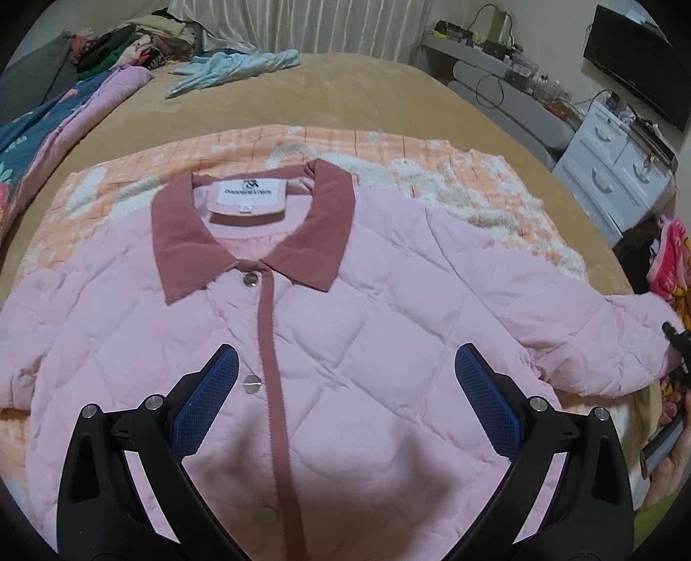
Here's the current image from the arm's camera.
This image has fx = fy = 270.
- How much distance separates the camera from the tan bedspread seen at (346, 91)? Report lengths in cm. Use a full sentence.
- Seen from the camera, the tan bedspread seen at (346, 91) lies at a depth of 61.7 cm.
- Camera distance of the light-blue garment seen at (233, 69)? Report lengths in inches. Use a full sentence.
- The range from the camera to the light-blue garment seen at (233, 69) is 24.0 in.
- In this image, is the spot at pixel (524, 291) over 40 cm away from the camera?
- no
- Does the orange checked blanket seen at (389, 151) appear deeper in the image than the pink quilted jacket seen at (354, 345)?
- yes
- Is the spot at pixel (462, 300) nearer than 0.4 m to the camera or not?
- yes
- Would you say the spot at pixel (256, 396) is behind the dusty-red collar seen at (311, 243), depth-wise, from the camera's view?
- no
